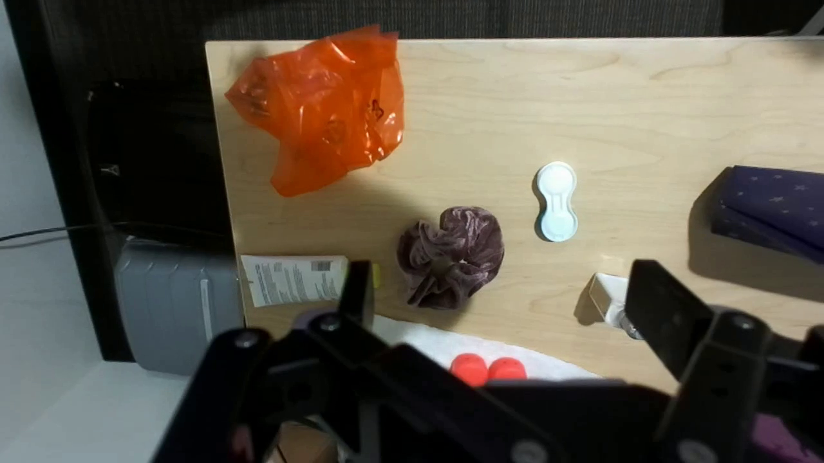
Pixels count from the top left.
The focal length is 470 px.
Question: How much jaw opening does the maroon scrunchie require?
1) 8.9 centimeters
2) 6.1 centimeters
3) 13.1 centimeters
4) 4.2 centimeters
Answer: 1)

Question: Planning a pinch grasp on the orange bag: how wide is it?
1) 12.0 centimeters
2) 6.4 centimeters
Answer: 1)

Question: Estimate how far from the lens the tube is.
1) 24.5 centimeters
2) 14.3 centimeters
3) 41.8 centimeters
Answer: 3)

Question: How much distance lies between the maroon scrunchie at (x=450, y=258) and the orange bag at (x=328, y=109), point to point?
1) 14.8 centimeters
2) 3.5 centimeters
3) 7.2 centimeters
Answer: 1)

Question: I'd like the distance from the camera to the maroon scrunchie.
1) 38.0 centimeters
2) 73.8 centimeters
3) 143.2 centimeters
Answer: 1)

